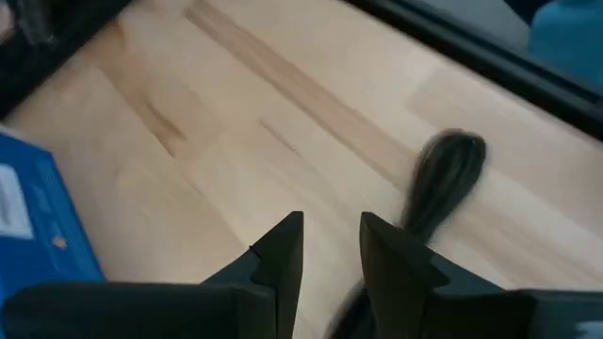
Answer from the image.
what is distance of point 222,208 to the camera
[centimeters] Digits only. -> 22.5
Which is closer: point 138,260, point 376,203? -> point 376,203
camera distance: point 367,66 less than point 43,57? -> yes
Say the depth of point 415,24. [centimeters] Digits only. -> 23.1
